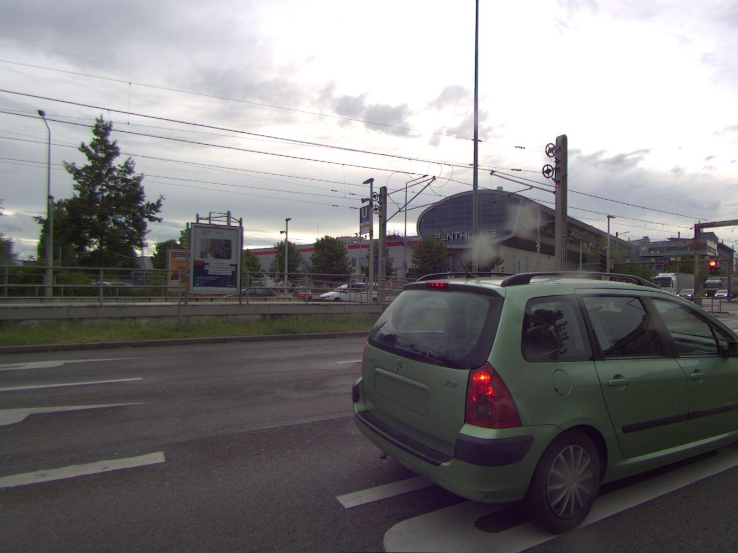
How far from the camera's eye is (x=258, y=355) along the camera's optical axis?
27.3ft

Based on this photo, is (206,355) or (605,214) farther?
(605,214)

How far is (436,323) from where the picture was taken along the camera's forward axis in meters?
2.49

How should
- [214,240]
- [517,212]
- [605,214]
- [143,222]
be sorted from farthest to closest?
[517,212]
[143,222]
[605,214]
[214,240]

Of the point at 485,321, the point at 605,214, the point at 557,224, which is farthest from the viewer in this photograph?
the point at 605,214

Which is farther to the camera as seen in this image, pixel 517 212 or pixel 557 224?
pixel 517 212

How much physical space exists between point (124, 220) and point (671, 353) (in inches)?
1392

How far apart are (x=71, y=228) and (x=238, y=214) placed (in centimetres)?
1927

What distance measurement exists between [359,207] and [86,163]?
84.0ft

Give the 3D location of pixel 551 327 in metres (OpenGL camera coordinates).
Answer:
(1.21, -0.32, -2.92)

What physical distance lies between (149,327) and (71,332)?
1.47 metres

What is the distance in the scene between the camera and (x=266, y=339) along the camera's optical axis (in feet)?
34.4

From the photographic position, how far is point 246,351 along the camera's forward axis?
8.70 metres

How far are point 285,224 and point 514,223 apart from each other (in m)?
57.6

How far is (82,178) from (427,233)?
166 feet

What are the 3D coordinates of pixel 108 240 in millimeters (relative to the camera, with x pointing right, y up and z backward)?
(-17421, 2332, -31739)

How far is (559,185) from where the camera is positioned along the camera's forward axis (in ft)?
60.4

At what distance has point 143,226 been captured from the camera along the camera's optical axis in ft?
108

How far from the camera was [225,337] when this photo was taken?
10588 mm

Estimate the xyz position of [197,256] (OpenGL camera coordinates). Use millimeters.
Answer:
(-4695, 515, -12827)

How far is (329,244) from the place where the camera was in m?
79.1

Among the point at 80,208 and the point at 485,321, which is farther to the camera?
the point at 80,208

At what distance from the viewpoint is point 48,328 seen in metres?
10.2
